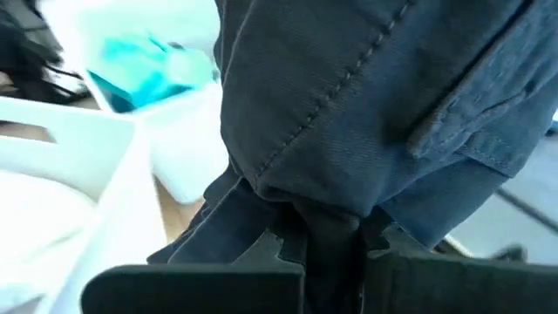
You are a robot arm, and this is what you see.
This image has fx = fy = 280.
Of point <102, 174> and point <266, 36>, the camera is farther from point <102, 174>.
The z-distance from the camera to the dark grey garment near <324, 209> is 3.3 inches.
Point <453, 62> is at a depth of 2.7 inches.
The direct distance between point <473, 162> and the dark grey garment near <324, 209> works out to 2.1 inches.
